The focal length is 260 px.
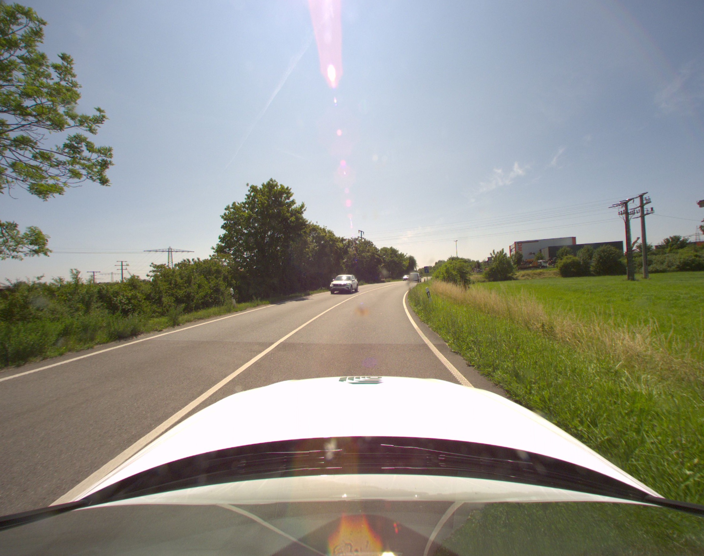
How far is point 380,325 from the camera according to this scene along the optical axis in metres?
8.28

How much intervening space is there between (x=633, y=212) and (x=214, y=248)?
6375 cm

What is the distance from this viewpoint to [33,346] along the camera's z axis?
494cm

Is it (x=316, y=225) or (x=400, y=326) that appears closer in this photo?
(x=400, y=326)

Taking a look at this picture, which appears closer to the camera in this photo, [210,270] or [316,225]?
[210,270]

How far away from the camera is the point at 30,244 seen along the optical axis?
8.05 metres

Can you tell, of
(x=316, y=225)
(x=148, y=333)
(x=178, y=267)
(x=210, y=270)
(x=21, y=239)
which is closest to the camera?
(x=148, y=333)

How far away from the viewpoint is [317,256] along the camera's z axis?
30.0 meters

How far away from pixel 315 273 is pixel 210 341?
79.9ft

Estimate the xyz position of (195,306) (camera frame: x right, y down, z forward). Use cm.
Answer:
(-738, 137, 1206)

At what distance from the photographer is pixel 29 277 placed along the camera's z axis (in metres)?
6.77

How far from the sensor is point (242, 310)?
39.2 ft

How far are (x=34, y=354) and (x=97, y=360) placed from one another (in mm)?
1385

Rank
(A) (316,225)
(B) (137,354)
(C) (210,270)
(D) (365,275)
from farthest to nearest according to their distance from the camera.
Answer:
(D) (365,275)
(A) (316,225)
(C) (210,270)
(B) (137,354)

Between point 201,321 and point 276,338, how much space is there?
4.19 m

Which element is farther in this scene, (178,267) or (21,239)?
(178,267)

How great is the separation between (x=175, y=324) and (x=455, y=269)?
26.7 m

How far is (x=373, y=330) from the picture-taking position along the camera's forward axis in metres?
7.59

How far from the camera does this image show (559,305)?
19.5 metres

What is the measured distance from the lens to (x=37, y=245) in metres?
7.97

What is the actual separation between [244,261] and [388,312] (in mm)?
11234

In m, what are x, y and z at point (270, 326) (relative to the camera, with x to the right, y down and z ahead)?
(-2.69, 1.55, 8.24)

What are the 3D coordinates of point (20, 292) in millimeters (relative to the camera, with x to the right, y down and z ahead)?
(-8544, 412, 6682)
